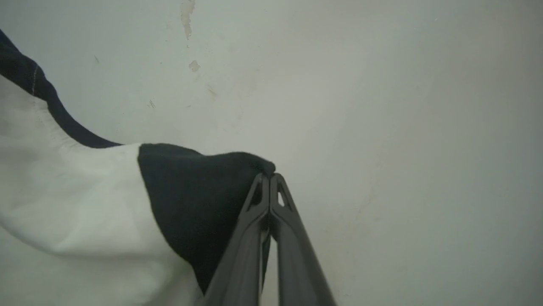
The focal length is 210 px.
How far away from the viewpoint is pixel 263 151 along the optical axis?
0.334m

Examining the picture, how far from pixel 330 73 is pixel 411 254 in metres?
0.326

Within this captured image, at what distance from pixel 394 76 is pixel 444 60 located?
6.7cm

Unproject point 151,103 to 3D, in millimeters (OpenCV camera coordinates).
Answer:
(-194, -80, 340)

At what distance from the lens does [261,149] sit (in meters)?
0.334

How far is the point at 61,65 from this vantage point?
345 mm

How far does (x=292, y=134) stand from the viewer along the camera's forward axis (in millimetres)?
320

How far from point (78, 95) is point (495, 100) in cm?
64.9

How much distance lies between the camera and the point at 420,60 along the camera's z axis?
0.270 metres

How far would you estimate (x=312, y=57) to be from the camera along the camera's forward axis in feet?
0.946

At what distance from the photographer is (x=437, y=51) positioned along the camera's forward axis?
10.53 inches

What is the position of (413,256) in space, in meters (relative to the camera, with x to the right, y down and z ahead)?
(0.243, 0.176, 0.345)

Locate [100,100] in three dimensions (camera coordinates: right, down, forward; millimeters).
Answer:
(-292, -90, 352)

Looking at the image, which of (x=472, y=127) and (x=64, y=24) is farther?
(x=64, y=24)

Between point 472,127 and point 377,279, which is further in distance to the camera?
point 377,279

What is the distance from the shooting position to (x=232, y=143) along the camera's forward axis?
338 mm

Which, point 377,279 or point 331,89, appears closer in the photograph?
point 331,89

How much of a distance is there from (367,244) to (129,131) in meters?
0.453

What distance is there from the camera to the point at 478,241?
1.057 ft

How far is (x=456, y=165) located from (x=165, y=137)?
0.457 meters

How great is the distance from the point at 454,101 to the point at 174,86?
0.406 meters
